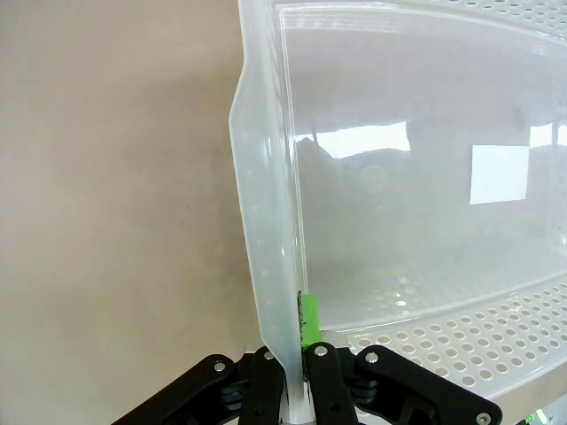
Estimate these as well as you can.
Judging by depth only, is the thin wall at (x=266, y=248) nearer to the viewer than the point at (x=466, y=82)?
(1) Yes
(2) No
1
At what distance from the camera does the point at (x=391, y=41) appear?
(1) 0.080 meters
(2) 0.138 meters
2
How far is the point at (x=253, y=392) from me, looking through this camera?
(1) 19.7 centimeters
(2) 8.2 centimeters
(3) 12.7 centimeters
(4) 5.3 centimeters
2
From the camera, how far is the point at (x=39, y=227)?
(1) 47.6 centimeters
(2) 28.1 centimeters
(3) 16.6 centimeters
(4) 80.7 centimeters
3
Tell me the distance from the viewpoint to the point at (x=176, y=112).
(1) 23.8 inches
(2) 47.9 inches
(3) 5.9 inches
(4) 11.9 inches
3
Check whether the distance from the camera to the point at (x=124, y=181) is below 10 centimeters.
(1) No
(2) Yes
1
